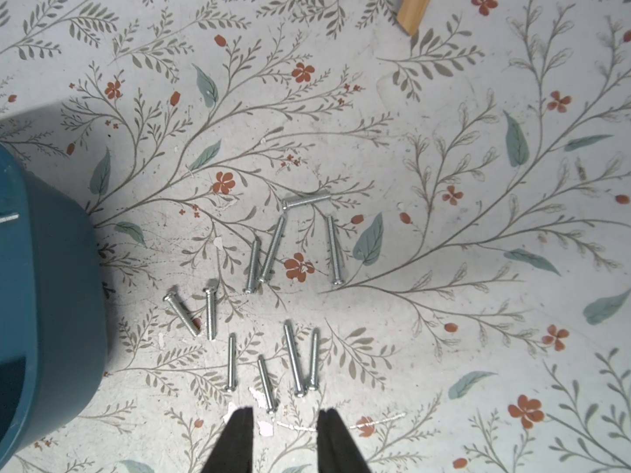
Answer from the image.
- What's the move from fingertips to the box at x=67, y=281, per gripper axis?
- left 4.7 inches, up 0.2 inches and forward 2.9 inches
